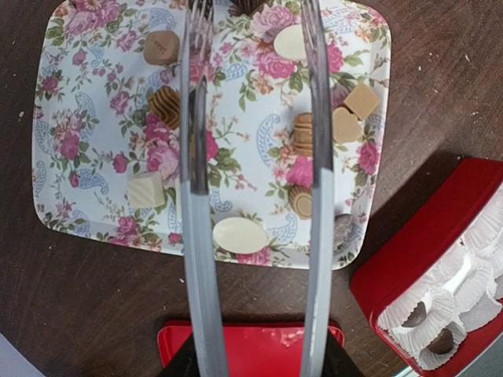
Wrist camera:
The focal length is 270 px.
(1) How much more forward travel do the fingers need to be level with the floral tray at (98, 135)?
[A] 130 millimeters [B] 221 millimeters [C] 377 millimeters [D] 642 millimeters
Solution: A
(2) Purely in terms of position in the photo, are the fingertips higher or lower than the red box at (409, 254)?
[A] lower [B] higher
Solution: A
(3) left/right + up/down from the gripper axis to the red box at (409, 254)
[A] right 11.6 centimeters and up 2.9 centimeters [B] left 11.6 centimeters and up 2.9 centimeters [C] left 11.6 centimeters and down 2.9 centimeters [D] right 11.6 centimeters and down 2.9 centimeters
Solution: D
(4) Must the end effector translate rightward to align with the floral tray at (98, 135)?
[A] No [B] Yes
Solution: A
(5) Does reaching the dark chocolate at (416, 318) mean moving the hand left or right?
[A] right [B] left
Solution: A
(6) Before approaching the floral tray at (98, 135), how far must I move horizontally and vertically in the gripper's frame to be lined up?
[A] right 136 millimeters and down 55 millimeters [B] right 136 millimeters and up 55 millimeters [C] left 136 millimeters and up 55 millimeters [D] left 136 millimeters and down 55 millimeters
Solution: C
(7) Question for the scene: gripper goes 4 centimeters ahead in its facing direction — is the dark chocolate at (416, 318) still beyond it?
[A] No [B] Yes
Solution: B
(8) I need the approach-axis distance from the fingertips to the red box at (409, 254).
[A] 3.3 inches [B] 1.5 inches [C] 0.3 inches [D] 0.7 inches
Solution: A
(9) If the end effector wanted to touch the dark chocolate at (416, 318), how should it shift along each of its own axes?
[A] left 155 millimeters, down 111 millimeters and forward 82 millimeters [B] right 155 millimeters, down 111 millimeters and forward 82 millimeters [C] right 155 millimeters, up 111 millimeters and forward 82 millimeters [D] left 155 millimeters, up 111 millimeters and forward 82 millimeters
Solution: B
